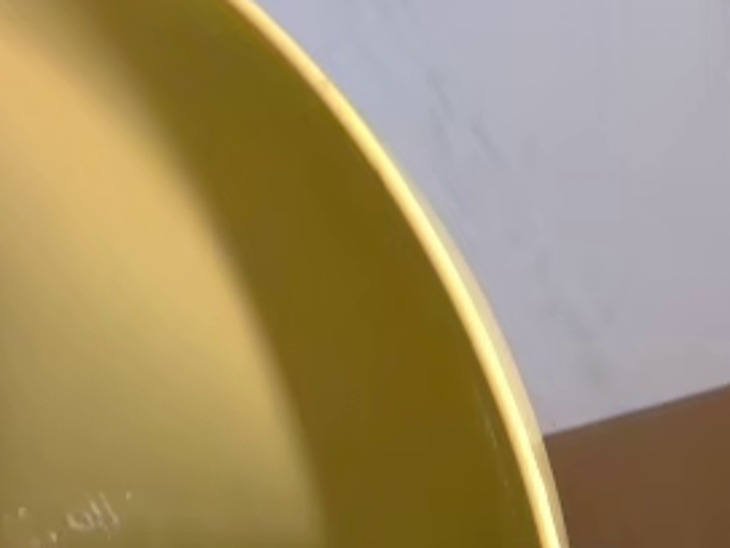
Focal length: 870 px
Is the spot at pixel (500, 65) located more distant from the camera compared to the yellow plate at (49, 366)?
yes

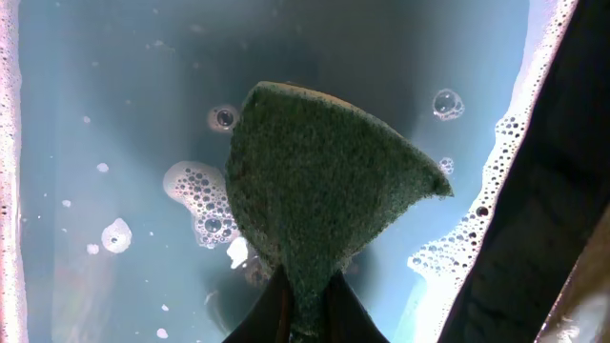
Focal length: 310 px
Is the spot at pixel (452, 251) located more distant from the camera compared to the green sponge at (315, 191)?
yes

